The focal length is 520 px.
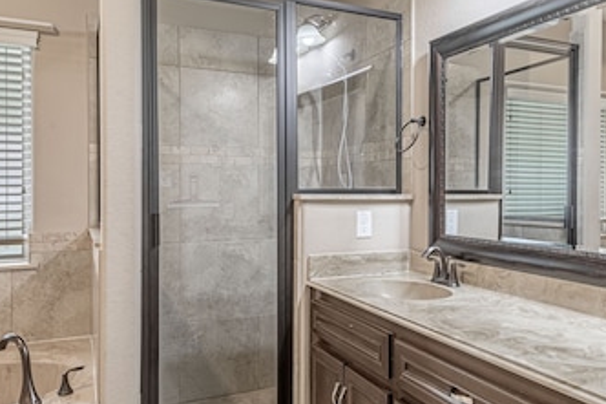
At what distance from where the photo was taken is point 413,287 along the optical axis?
225cm

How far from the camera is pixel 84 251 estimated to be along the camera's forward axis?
303 cm

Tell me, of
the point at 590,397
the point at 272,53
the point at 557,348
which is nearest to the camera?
the point at 590,397

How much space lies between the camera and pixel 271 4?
7.69 feet

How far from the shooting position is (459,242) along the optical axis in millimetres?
2197

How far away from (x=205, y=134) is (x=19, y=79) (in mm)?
1261

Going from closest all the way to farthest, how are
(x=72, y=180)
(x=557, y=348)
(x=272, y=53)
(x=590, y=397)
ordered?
(x=590, y=397)
(x=557, y=348)
(x=272, y=53)
(x=72, y=180)

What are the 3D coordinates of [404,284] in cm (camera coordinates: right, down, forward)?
(45, 36, 227)

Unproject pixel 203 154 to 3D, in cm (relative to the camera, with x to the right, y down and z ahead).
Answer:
(-43, -21, 237)

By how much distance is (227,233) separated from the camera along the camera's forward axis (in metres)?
2.42

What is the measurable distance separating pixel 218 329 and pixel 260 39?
138cm

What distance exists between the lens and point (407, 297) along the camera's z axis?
227cm

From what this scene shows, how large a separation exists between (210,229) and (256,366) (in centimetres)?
71

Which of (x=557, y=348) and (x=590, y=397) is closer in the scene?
(x=590, y=397)

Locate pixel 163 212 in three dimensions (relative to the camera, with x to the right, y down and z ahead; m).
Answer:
(-0.58, 0.04, 2.28)

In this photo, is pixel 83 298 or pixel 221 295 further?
pixel 83 298

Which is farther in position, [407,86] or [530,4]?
[407,86]

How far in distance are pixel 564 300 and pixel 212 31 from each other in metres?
1.85

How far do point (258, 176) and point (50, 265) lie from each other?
136cm

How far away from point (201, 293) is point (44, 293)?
1037mm

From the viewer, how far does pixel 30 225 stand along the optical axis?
295 cm

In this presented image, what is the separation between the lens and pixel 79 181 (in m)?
3.03

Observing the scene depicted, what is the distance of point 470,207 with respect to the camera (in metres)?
2.17
